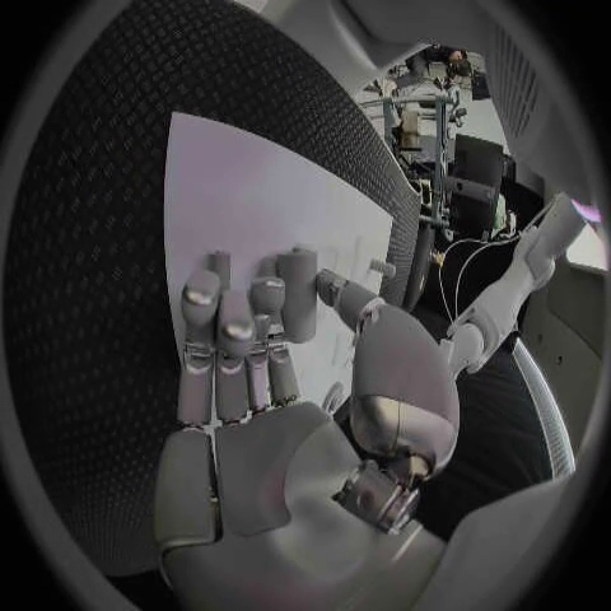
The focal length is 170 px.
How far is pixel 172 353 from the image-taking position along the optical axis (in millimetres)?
102

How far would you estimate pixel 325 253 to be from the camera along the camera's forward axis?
0.629 ft

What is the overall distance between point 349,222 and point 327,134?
93mm

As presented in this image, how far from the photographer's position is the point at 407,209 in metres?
0.407

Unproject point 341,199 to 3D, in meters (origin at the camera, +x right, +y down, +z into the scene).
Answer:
(0.047, -0.100, 0.188)

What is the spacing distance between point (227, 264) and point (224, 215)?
1.20 inches

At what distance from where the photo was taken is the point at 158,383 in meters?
0.096

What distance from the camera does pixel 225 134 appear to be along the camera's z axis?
86 mm

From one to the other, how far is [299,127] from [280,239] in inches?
3.36

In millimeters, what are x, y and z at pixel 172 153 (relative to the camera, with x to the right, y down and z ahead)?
(-76, -71, 68)

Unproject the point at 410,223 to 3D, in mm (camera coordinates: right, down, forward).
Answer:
(343, -204, 458)

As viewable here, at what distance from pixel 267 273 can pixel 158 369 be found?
4.27 inches

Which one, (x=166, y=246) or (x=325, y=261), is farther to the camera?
(x=325, y=261)

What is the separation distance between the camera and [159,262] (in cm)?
8.3

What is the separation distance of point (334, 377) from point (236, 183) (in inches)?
11.53

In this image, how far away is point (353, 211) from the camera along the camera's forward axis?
210 mm

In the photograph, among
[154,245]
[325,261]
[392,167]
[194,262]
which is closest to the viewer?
[154,245]

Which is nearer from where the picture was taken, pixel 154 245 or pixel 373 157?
pixel 154 245

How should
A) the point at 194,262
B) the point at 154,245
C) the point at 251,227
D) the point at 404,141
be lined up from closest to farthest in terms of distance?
the point at 154,245, the point at 194,262, the point at 251,227, the point at 404,141

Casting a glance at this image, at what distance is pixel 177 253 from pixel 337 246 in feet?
0.562

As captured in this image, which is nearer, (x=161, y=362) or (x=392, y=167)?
(x=161, y=362)

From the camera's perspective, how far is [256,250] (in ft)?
0.428

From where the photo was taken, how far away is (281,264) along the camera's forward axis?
0.142 meters
